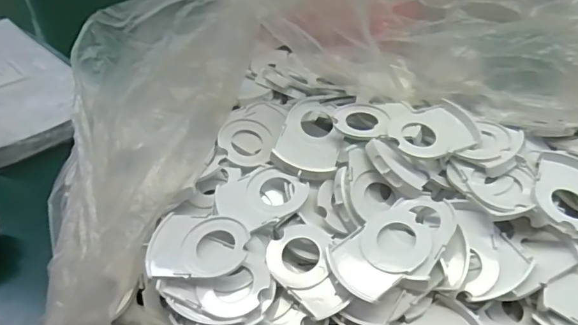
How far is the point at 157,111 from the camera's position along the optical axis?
44.2cm

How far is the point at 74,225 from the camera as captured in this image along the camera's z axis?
32.9 cm

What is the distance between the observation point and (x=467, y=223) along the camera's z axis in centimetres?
33.9

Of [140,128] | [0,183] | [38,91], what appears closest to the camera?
[140,128]

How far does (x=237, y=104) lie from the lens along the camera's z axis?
1.473 feet

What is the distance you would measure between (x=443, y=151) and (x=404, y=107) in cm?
6.4

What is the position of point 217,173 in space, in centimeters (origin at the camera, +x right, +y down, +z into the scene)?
(-6.4, 1.0, 40.9)

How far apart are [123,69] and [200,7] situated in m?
0.094

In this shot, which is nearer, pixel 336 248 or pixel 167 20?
pixel 336 248

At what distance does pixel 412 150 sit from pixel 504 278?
0.120 m

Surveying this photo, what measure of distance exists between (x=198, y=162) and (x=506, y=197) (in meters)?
0.259

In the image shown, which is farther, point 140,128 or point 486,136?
point 140,128

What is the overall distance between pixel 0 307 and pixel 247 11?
1.066 feet

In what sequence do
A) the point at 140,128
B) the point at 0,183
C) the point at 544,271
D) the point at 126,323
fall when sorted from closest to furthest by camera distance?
the point at 544,271 < the point at 126,323 < the point at 140,128 < the point at 0,183

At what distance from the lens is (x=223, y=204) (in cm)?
37.2

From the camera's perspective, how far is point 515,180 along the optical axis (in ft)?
1.150

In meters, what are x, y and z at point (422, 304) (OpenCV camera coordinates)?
(0.100, 0.107, 0.323)

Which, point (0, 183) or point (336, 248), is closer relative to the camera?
point (336, 248)

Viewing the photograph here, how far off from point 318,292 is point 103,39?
0.296 metres

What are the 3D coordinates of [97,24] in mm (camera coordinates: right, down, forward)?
(-170, -123, 420)

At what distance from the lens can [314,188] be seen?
0.380 m

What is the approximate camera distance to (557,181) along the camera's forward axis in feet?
1.138

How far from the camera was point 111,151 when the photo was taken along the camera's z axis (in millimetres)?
399
